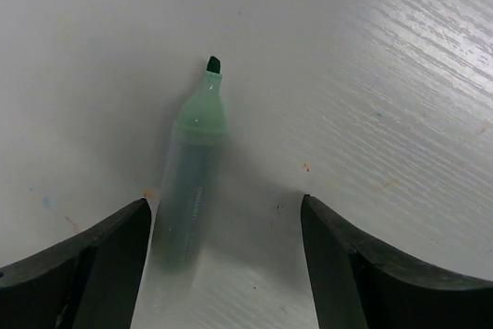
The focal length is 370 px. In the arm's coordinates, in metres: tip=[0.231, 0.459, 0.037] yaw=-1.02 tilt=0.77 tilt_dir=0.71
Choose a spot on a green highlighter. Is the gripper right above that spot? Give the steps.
Green highlighter: pixel (190, 189)
Spot straight below the gripper: (227, 203)
Gap right in the picture ≈ -0.014 m
Gap up in the picture ≈ 0.008 m
Picture right, in the arm's axes = (cos(yaw), sin(yaw)) = (cos(-1.02), sin(-1.02)) = (0.523, -0.852)
Picture up, in the arm's axes = (-sin(yaw), cos(yaw)) = (0.852, 0.523)
Move = gap right × picture right + gap up × picture up = -0.014 × (0.523, -0.852) + 0.008 × (0.852, 0.523) = (-0.001, 0.016) m
Goal = tip + move = (0.231, 0.459) + (-0.001, 0.016) = (0.230, 0.475) m
Length of the move = √((-0.001)² + 0.016²) = 0.016 m
Lined up (within 0.02 m)? 0.016 < 0.02, so yes
